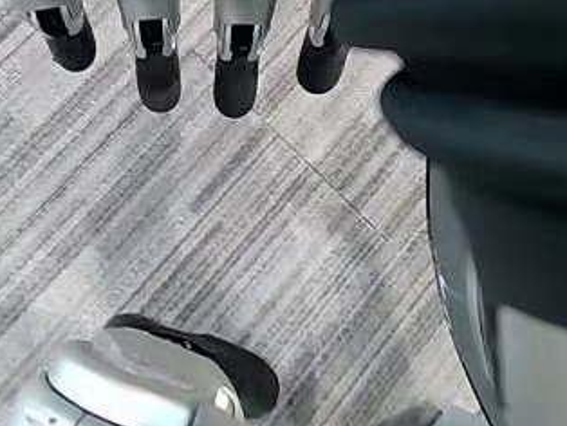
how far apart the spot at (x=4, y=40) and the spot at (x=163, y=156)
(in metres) 0.178
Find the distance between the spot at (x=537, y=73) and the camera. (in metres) 0.051
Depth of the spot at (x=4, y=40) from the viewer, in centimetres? 47.5
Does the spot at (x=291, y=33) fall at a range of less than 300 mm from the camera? No
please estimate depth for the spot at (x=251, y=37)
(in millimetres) 145
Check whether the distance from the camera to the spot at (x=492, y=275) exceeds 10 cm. No
